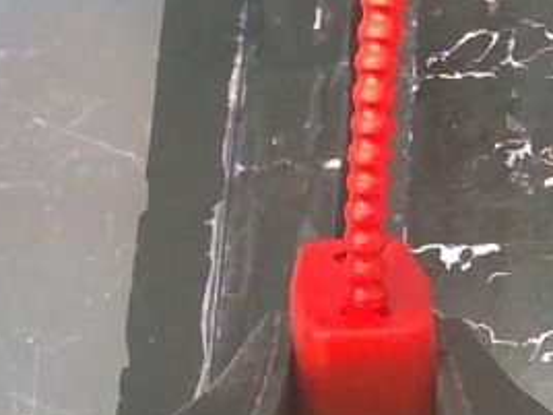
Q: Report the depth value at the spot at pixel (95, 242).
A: approx. 49.8 cm
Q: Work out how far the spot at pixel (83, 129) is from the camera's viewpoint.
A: approx. 52.4 cm
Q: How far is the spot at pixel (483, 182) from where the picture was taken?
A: approx. 37.4 cm
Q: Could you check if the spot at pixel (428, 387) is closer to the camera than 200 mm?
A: yes
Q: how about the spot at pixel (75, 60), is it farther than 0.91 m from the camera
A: no
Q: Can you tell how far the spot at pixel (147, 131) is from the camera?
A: approx. 49.3 cm
